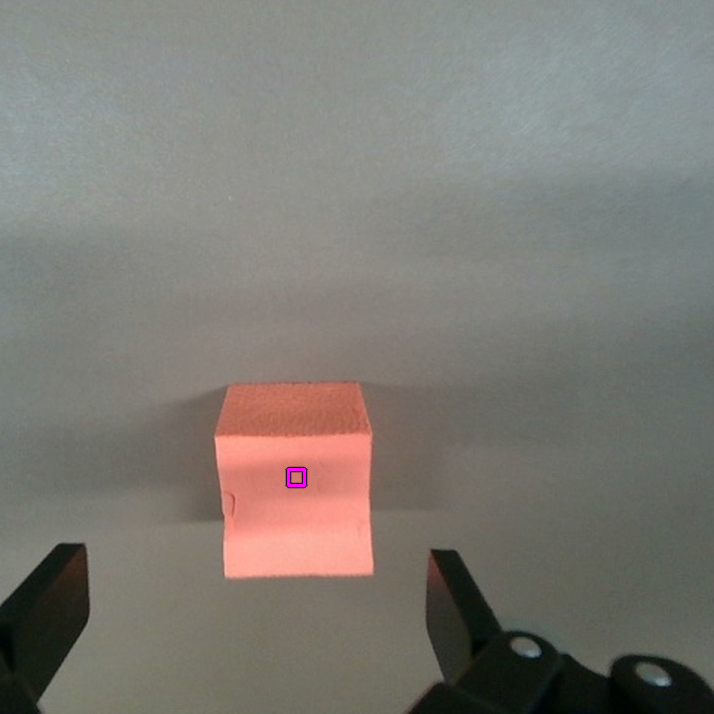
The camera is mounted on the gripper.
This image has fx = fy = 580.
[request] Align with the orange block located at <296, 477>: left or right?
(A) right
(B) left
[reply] A
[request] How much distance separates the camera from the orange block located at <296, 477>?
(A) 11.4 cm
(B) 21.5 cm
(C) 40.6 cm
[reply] B
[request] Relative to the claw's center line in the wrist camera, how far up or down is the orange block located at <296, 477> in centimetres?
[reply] 1.5 cm up
